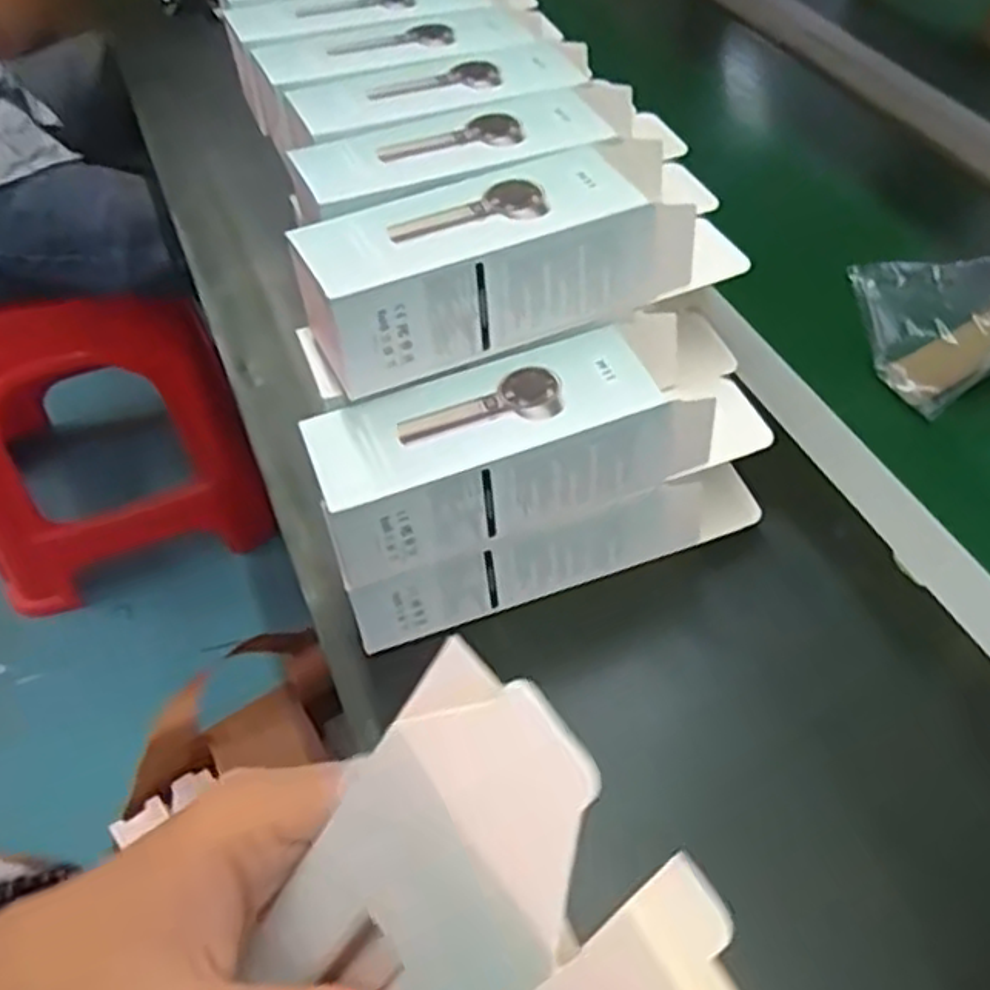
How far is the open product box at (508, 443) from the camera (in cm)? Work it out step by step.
Edges: (323, 512), (717, 389)
Actual span ≈ 20.2 cm
Apparent span = √((717 − 323)² + (512 − 389)²) = 413 px
Focal length ≈ 900 px
Distance from the camera = focal length × actual span ÷ apparent span = 900 × 20.2 ÷ 413 = 44.0 cm
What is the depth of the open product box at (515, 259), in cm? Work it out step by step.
Edges: (308, 323), (694, 209)
Actual span ≈ 19.9 cm
Apparent span = √((694 − 308)² + (323 − 209)²) = 402 px
Distance from the camera = focal length × actual span ÷ apparent span = 900 × 19.9 ÷ 402 = 44.6 cm
